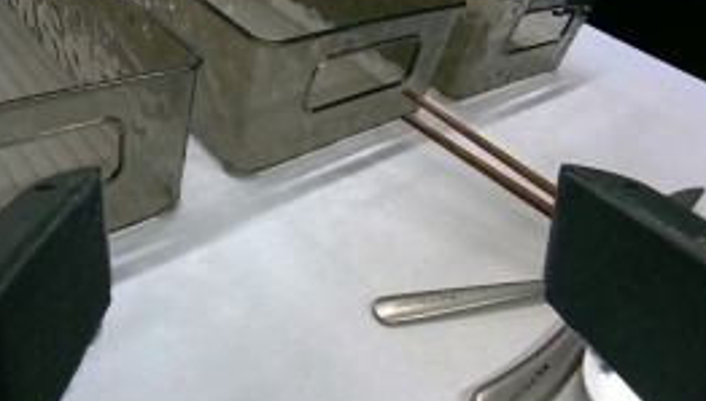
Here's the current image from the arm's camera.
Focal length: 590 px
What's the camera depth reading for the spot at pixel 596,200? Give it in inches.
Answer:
3.6 in
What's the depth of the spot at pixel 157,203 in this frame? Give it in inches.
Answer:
9.7 in
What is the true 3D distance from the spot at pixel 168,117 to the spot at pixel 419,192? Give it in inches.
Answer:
5.9 in
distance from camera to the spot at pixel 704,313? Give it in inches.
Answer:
3.0 in
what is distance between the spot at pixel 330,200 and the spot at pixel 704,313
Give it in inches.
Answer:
8.8 in
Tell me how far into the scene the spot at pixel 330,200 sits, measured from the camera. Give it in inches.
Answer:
11.6 in
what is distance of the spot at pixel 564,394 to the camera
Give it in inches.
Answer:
9.6 in
